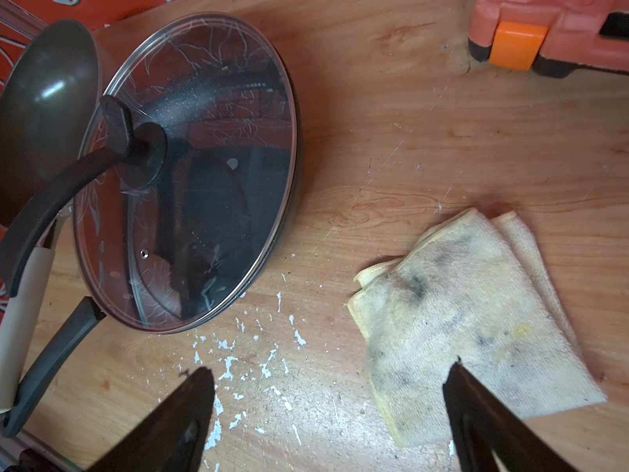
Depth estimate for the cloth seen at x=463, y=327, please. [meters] 0.214
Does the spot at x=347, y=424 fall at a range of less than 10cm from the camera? No.
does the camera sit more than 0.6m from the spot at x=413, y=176 No.
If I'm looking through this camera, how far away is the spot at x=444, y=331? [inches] 8.6
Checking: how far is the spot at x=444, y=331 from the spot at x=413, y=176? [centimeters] 13.9
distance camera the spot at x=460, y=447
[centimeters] 7.9
